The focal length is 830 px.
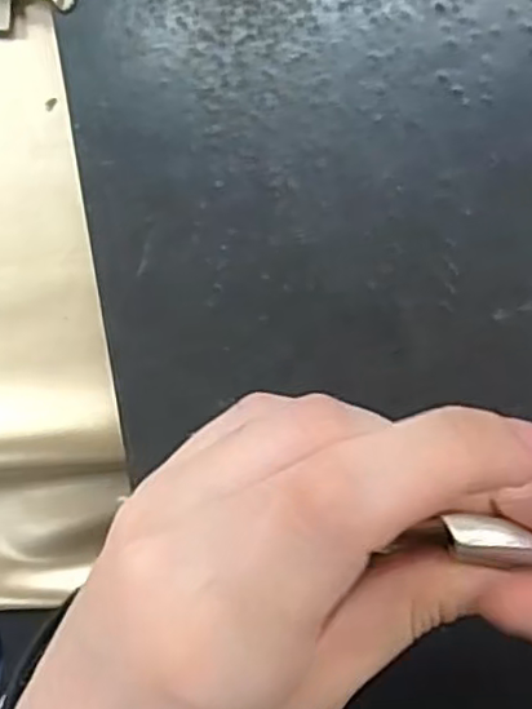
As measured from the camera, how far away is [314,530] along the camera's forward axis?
12.8 cm

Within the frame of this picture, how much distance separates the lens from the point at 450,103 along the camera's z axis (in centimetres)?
32.5

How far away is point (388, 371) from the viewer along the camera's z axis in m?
0.329

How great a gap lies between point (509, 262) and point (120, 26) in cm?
17.4

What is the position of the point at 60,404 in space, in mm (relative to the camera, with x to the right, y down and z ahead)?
(-90, 22, 353)

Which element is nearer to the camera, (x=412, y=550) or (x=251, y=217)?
(x=412, y=550)

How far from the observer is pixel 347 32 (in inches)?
12.72

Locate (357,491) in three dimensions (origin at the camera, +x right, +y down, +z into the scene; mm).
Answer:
(13, 21, 127)

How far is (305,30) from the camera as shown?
0.323 metres

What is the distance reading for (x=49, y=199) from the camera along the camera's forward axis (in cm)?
35.2

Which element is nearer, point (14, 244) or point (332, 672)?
point (332, 672)

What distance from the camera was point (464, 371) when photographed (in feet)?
1.066

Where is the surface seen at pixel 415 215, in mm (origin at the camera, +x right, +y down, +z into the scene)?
(56, -53, 327)

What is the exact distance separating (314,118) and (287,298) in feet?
0.228

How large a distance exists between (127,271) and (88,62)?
83 mm

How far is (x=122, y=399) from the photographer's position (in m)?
0.330

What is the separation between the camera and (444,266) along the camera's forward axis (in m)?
0.327

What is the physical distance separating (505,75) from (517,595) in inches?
8.76

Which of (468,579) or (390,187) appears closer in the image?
(468,579)

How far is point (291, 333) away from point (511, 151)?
106mm

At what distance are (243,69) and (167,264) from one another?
80mm
